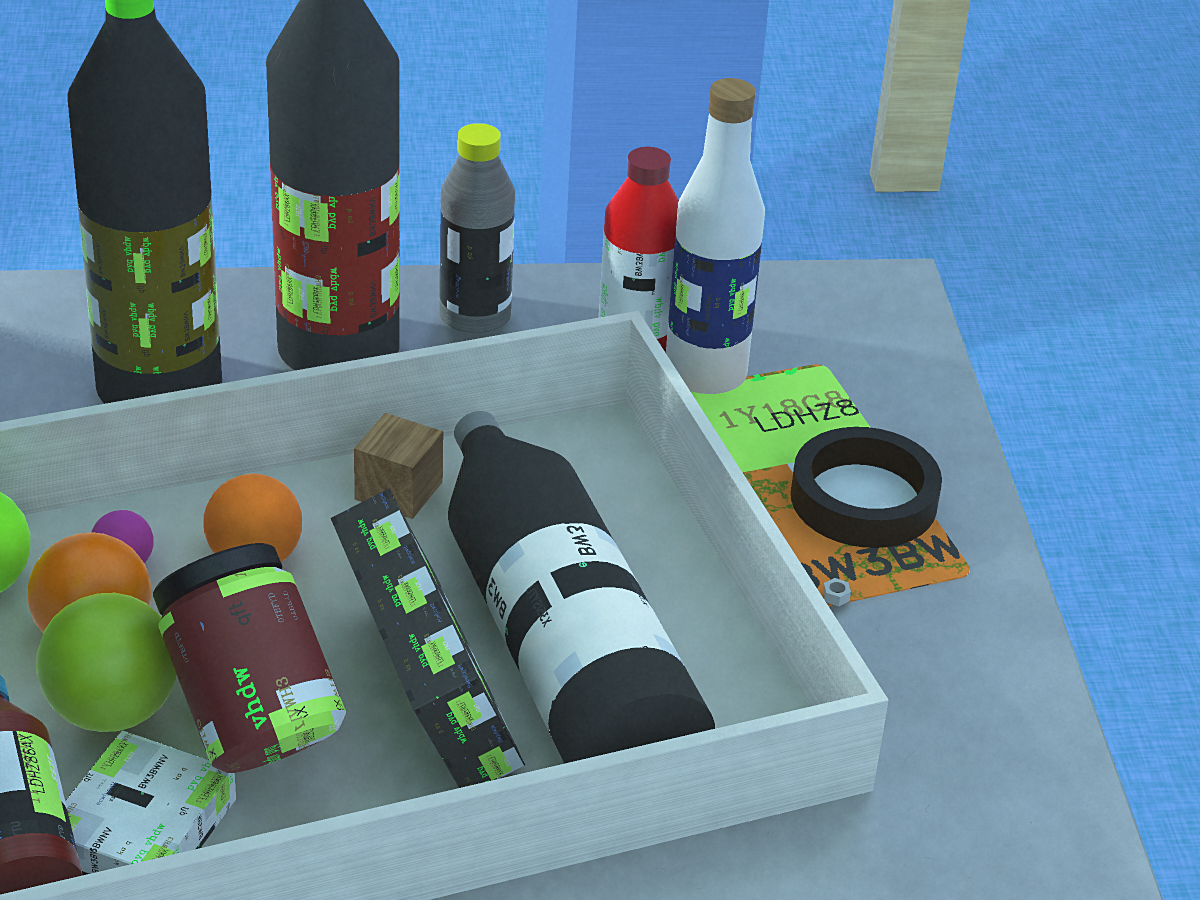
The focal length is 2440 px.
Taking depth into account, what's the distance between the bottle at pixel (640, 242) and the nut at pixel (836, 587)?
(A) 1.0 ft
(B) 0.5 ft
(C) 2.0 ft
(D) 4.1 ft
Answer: A
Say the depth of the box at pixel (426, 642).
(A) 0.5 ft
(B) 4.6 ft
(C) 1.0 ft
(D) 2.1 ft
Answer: B
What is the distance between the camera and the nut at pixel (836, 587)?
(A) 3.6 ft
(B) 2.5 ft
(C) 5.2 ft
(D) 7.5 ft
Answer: C
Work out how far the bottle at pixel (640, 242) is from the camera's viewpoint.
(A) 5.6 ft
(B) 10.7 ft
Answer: A
